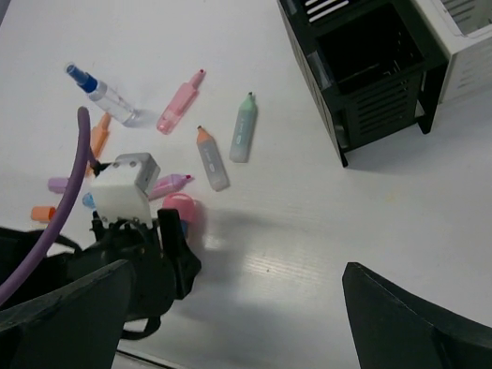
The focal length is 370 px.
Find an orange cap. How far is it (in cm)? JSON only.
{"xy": [41, 214], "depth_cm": 57.2}
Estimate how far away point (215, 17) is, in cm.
57.9
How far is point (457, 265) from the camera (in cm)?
38.5
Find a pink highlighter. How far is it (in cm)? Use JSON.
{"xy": [187, 93], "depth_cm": 54.7}
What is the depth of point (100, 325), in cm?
12.0
